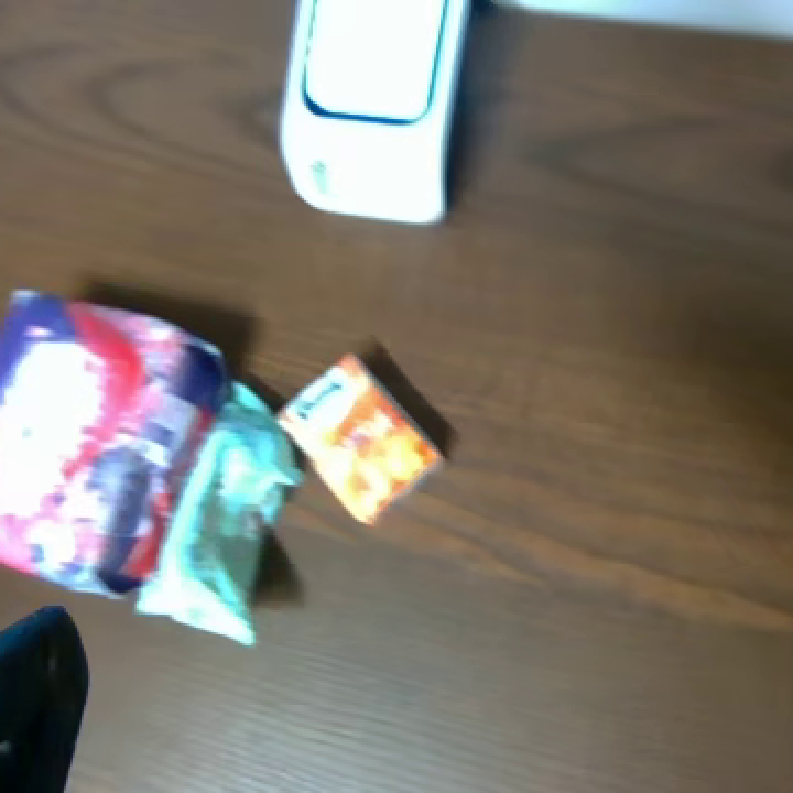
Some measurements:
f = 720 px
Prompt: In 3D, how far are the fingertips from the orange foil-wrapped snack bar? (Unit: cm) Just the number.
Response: 26.5

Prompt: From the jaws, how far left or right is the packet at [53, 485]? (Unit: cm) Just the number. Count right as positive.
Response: -17.4

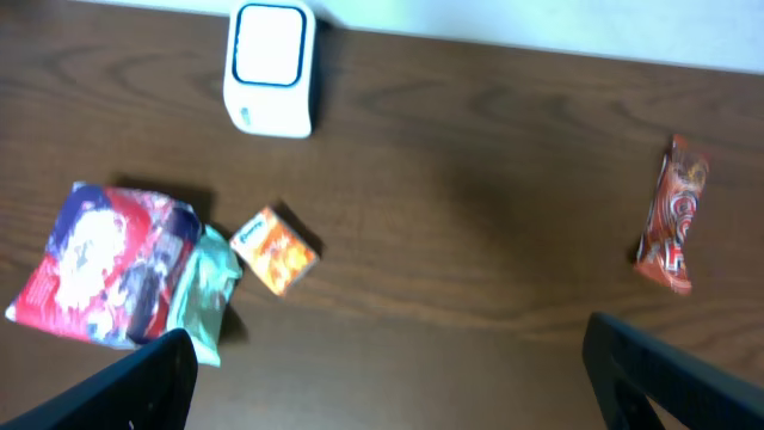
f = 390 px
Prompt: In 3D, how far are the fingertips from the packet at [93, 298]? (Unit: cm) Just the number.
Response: 33.4

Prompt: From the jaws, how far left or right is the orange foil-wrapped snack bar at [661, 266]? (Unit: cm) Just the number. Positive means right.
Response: +27.2

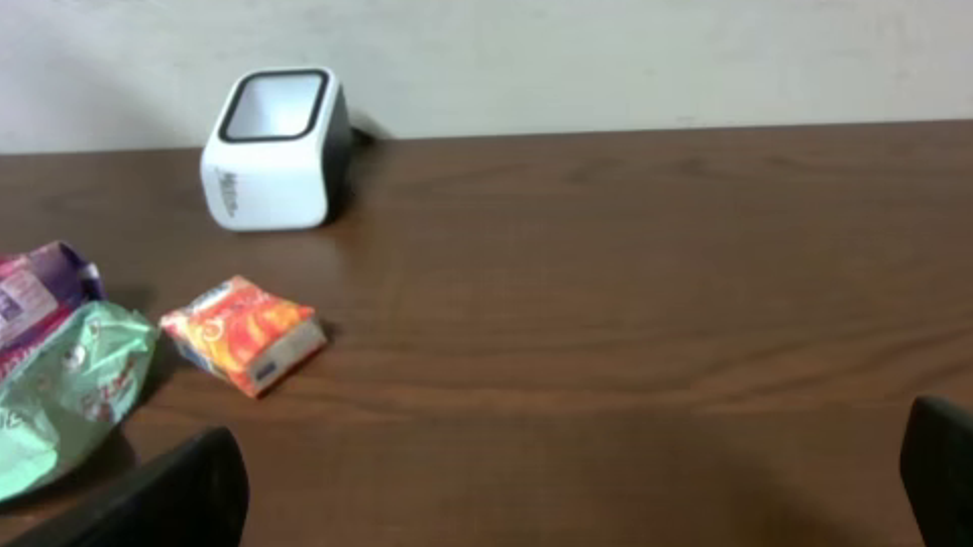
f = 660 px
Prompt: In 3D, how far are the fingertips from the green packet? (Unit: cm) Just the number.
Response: 31.4

